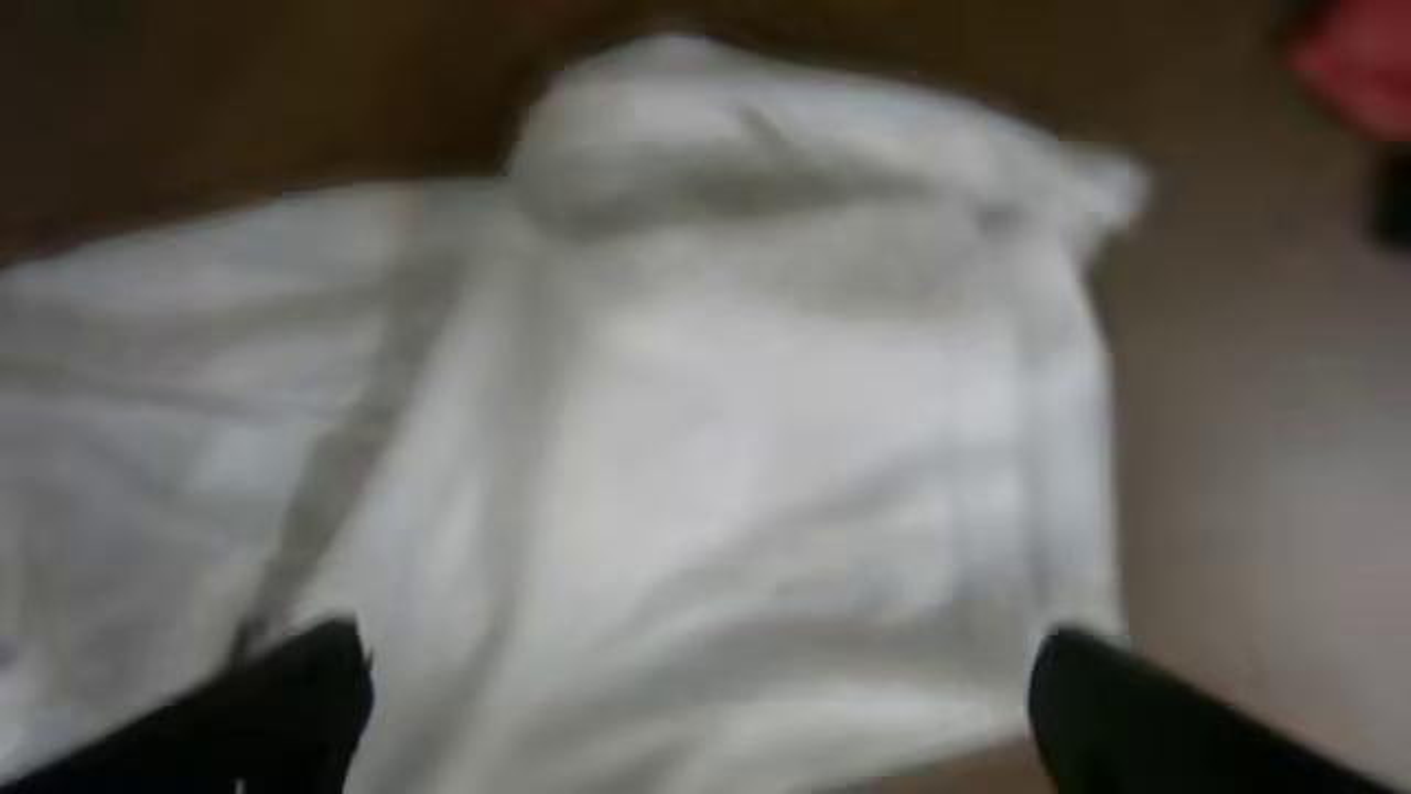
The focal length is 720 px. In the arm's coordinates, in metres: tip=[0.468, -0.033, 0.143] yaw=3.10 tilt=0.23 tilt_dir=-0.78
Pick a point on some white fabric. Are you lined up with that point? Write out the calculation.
White fabric: pixel (801, 464)
Going straight down, the gripper lands at: (779, 380)
Gap right in the image ≈ 0.008 m
Gap up in the image ≈ -0.028 m
Image right, in the arm's axes = (cos(yaw), sin(yaw)) = (cos(3.10), sin(3.10)) = (-0.999, 0.042)
Image up, in the arm's axes = (-sin(yaw), cos(yaw)) = (-0.042, -0.999)
Move = gap right · image right + gap up · image up = 0.008 · (-0.999, 0.042) + (-0.028) · (-0.042, -0.999) = (-0.007, 0.028) m
New position = tip + move = (0.468, -0.033) + (-0.007, 0.028) = (0.461, -0.005) m
Length of the move = √((-0.007)² + 0.028²) = 0.029 m
Lined up (within 0.02 m)? 0.029 ≥ 0.02, so no
